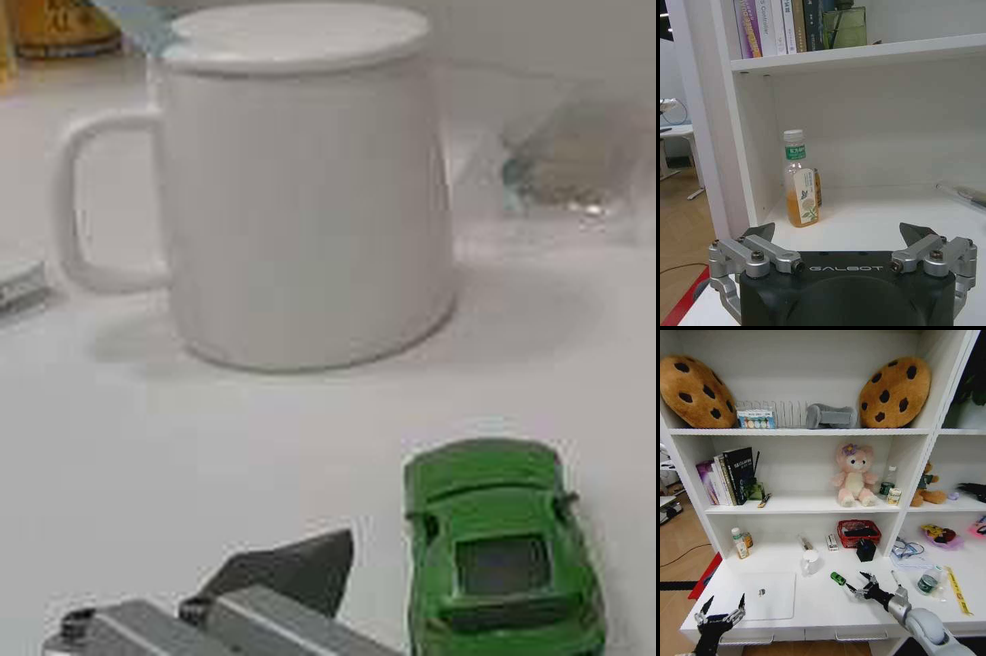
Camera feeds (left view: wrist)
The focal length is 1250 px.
(1) I need to know which of the surface at 116,514 and the tiny green toy car seen at 505,552 is farther from the camera.
Solution: The surface at 116,514 is further.
(2) what depth is the surface at 345,249 at
Report lengths in inches.
Solution: 14.7 inches or so.
(3) How much further from the lens than the surface at 329,272 is the surface at 444,84 (inches)?
Solution: Around 12.7 inches deeper.
